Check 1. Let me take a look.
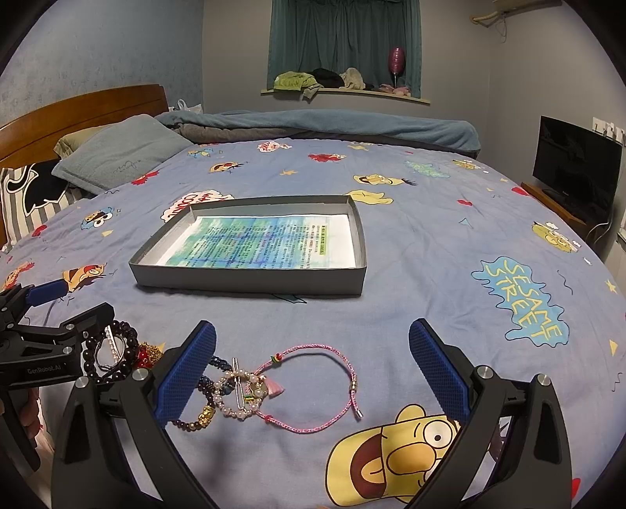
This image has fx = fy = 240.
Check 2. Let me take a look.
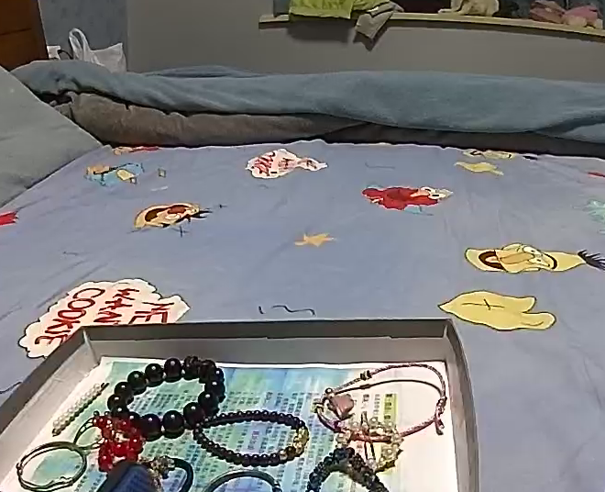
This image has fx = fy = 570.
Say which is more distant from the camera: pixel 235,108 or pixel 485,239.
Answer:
pixel 235,108
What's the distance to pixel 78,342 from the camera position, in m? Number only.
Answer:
0.426
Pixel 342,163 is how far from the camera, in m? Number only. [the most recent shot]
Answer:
1.043
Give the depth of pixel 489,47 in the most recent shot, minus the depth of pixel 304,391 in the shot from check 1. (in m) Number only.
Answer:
1.974
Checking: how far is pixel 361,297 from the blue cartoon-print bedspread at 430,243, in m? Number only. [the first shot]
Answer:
0.157
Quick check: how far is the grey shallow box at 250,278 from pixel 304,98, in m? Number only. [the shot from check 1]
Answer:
2.274
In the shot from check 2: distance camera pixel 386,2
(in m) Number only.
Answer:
2.147
